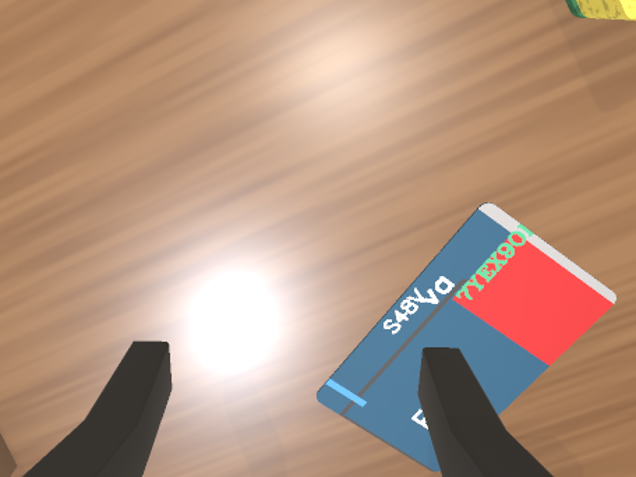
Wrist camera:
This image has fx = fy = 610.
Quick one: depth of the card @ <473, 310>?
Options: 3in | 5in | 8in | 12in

8in

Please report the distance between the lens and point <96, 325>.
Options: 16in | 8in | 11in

8in

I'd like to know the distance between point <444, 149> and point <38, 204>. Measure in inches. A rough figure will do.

5in

